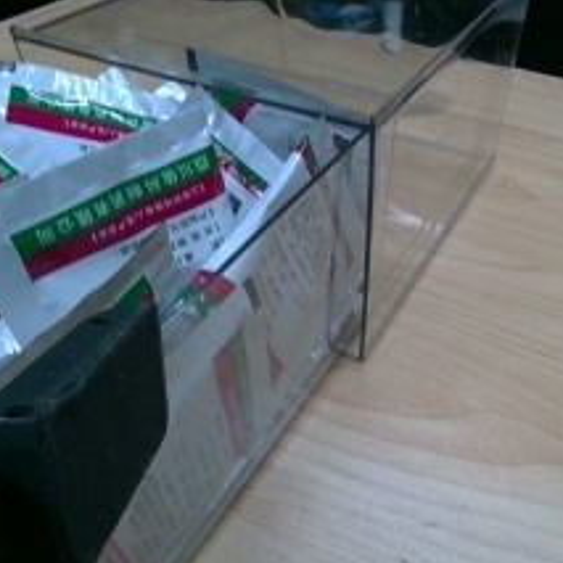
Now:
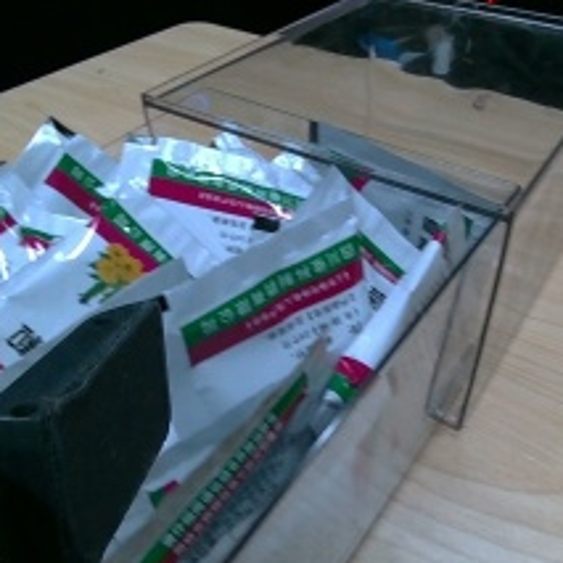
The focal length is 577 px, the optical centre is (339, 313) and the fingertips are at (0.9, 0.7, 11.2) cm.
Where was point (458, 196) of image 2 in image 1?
[325, 110]
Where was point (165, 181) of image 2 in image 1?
[25, 107]
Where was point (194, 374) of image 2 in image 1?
[36, 288]
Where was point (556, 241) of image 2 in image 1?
[468, 181]
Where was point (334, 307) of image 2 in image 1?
[192, 222]
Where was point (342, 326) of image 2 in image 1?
[202, 241]
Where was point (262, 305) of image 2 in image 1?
[108, 216]
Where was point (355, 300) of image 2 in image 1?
[215, 214]
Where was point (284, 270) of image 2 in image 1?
[131, 181]
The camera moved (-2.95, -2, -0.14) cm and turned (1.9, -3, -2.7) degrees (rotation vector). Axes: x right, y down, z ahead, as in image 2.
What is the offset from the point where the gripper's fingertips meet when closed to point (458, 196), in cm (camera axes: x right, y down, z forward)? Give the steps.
Match in image 1: (325, 110)
Lens distortion: small
With the camera's turn undone = (325, 110) rotated by (-1.9, 3, 2.7) degrees = (364, 131)
Parallax in x = 364 - 458 = -94 px
Pixels from centre = 364 - 339 = 25 px
Depth = (focal length * move right - pixels from centre * move ahead) / parallax = (577 * (-2.95) - 25 * (-0.14)) / (-94) = (-1702.15 - (-3.5)) / (-94) = -1698.65 / (-94) = 18.1 cm
Right of the camera = (x - centre x) * depth / focal length = (458 - 339) * 18.1 / 577 = 3.7 cm
Down from the camera = (y - centre y) * depth / focal length = (196 - 313) * 18.1 / 577 = -3.7 cm
Offset = (right, down, depth) - fingertips = (3.7, -3.7, 18.1) - (0.9, 0.7, 11.2) = (2.8, -4.4, 6.9) cm
Between the fingers? no
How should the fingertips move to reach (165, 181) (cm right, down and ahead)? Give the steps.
Match in image 1: (25, 107)
Lens distortion: small
With the camera's turn undone = (25, 107) rotated by (-1.9, 3, 2.7) degrees = (75, 120)
Parallax in x = 75 - 165 = -90 px
Pixels from centre = 75 - 339 = -264 px
Depth = (focal length * move right - pixels from centre * move ahead) / parallax = (577 * (-2.95) - (-264) * (-0.14)) / (-90) = (-1702.15 - 36.96) / (-90) = -1739.11 / (-90) = 19.3 cm
Right of the camera = (x - centre x) * depth / focal length = (165 - 339) * 19.3 / 577 = -5.8 cm
Down from the camera = (y - centre y) * depth / focal length = (181 - 313) * 19.3 / 577 = -4.4 cm
Offset = (right, down, depth) - fingertips = (-5.8, -4.4, 19.3) - (0.9, 0.7, 11.2) = (-6.7, -5.1, 8.1) cm
Between the fingers? no
